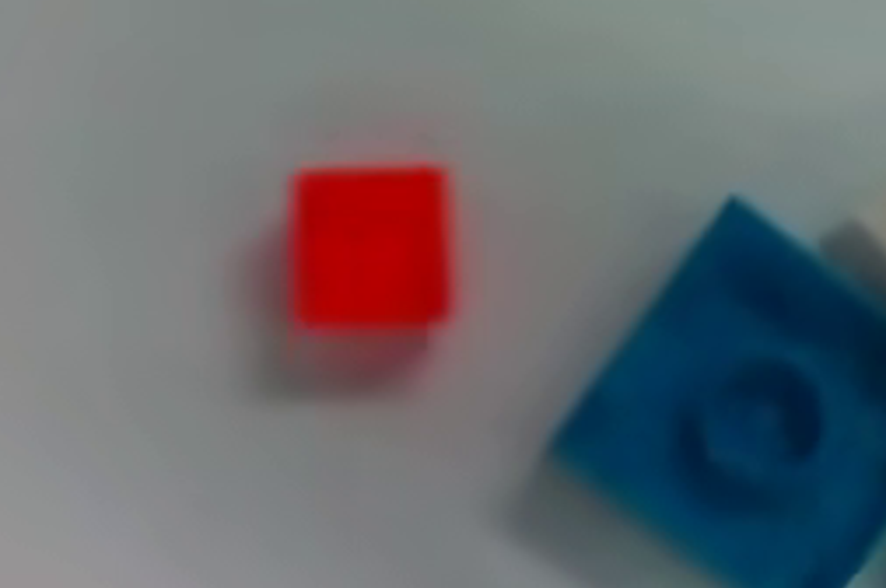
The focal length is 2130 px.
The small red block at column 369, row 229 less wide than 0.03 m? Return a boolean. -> true
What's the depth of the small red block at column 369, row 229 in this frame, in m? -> Depth: 0.211 m.
